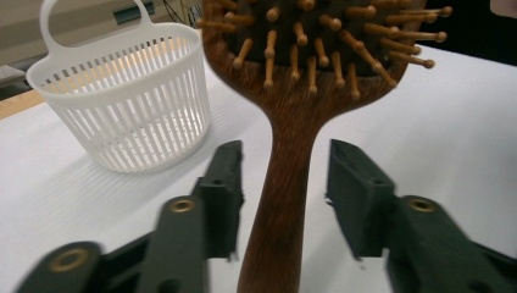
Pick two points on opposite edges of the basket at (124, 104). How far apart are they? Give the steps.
Real size ≈ 13.3 cm
Edges: (117, 33), (117, 171)
Apparent size = 171 - 33 = 138 px
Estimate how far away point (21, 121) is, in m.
0.311
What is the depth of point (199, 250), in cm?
5.4
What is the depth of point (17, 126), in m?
0.305
